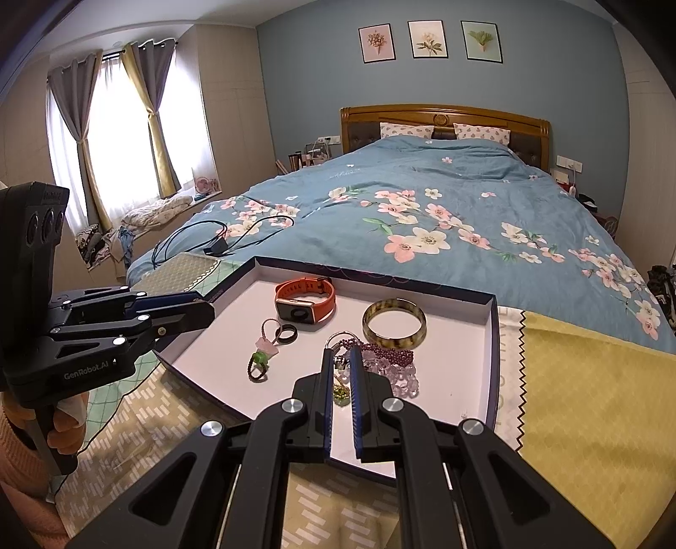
Query: Could you tell me whether the orange watch seen at (301, 311) would fit into a gap 50 mm wide? Reply YES or NO.
Result: NO
Query: What's the range from the camera to the orange watch seen at (301, 311)?
Result: 255 mm
